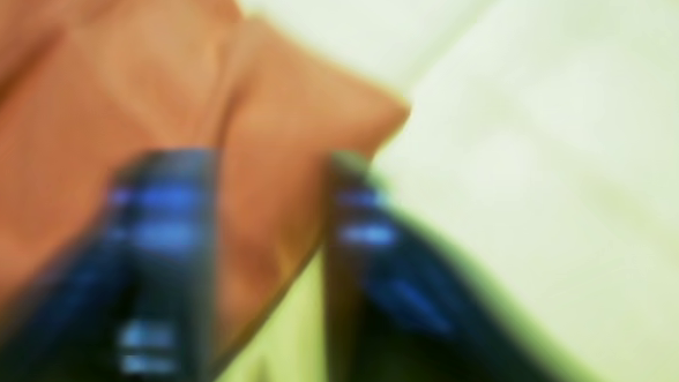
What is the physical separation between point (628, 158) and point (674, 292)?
0.196ft

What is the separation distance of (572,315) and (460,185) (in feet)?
0.222

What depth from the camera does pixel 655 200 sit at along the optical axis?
292 mm

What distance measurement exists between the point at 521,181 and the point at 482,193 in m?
0.019

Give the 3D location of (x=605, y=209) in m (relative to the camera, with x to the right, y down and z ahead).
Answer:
(0.111, 0.008, 0.284)

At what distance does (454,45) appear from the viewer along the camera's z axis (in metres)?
0.290

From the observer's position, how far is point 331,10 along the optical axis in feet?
0.914

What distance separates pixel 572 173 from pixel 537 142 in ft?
0.064

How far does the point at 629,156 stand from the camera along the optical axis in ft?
0.970

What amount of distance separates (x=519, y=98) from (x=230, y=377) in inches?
6.96

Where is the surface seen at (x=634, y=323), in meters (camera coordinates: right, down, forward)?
(0.117, 0.054, 0.270)

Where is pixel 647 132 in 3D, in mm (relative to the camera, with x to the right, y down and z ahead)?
(135, -26, 302)

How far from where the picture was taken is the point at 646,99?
0.308 meters

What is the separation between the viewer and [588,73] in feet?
0.998

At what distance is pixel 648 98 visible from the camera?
30.9 cm

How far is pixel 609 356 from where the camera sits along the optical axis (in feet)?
0.859

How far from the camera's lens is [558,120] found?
0.292m
